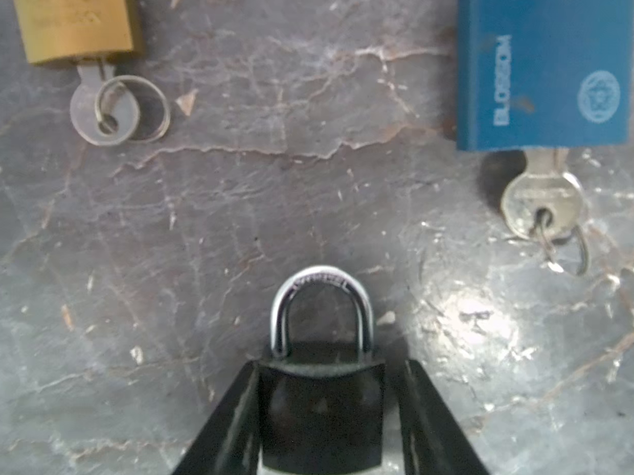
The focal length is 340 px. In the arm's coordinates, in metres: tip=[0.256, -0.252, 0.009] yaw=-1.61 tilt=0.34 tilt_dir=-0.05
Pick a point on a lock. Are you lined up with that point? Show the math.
Lock: pixel (322, 416)
Going straight down, the gripper lands at: (325, 384)
Offset right in the picture ≈ 0.000 m
Offset up in the picture ≈ 0.001 m
Picture right, in the arm's axes = (cos(yaw), sin(yaw)) = (cos(-1.61), sin(-1.61)) = (-0.039, -0.999)
Picture up, in the arm's axes = (-sin(yaw), cos(yaw)) = (0.999, -0.039)
Move = offset right · picture right + offset up · picture up = 0.000 · (-0.039, -0.999) + 0.001 · (0.999, -0.039) = (0.001, 0.000) m
Goal = tip + move = (0.256, -0.252) + (0.001, 0.000) = (0.257, -0.252) m
Length of the move = √(0.001² + 0.000²) = 0.001 m
Lined up (within 0.02 m)? 0.001 < 0.02, so yes
